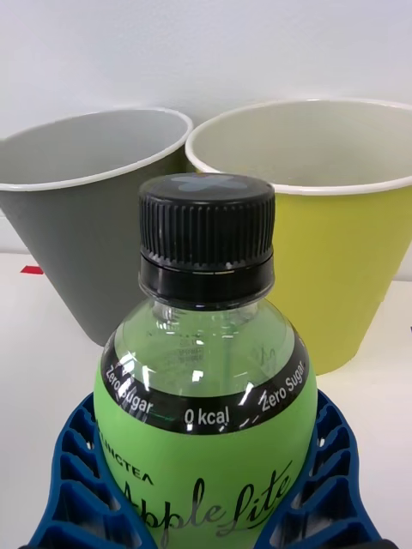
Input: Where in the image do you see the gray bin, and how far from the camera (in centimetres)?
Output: column 81, row 218, 27 cm
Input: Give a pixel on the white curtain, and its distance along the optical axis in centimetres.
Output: Not found.
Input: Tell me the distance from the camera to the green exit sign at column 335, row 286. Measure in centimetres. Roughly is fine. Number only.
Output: Not visible.
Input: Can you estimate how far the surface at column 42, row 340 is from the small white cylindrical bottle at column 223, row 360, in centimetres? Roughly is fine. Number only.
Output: Small white cylindrical bottle not visible.
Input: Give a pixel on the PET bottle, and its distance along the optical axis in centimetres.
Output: column 204, row 403, 8 cm
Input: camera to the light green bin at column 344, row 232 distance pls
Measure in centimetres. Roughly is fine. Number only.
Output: 22
